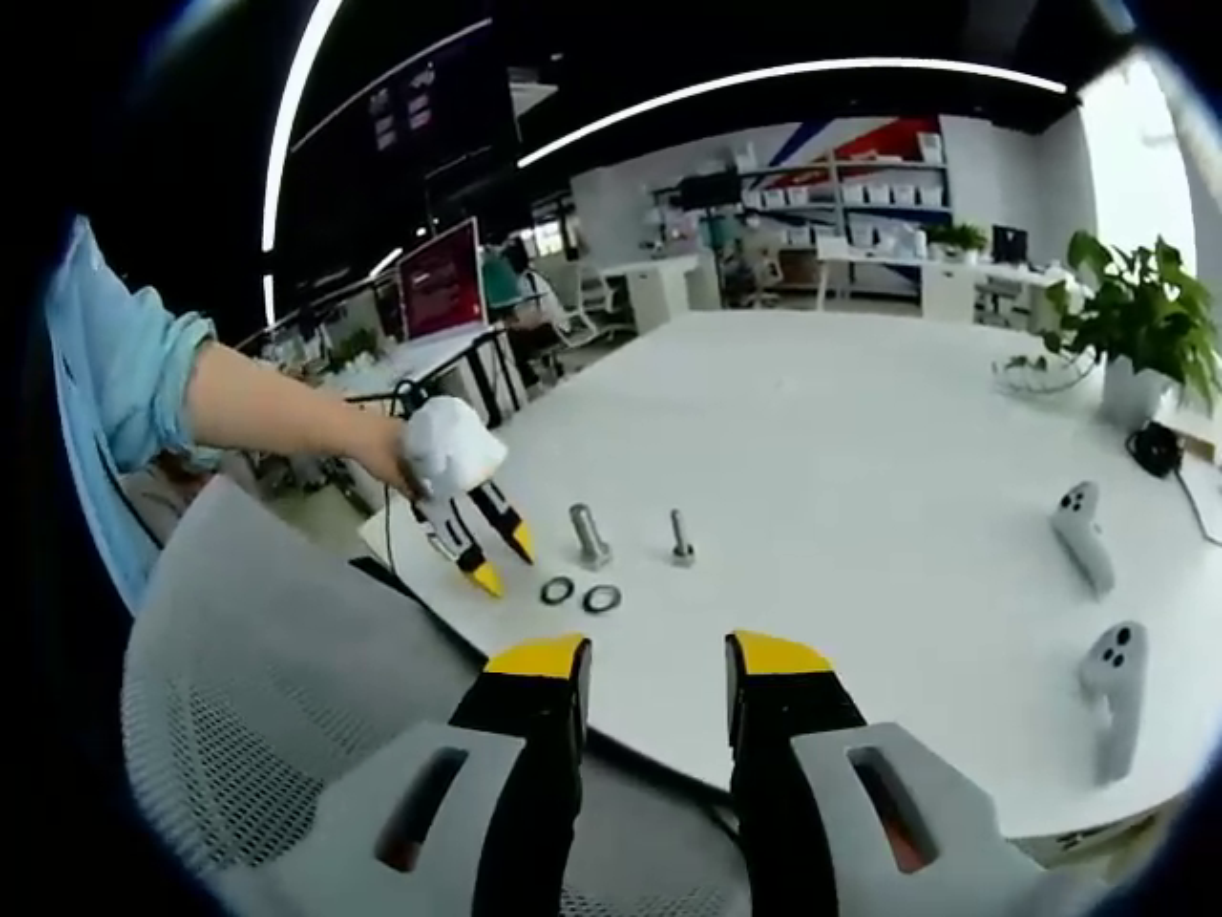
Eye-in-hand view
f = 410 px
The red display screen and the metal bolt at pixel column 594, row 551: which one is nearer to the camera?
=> metal bolt
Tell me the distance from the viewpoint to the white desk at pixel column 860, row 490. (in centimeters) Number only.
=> 39.7
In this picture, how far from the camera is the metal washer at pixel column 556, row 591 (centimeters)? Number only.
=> 37.1
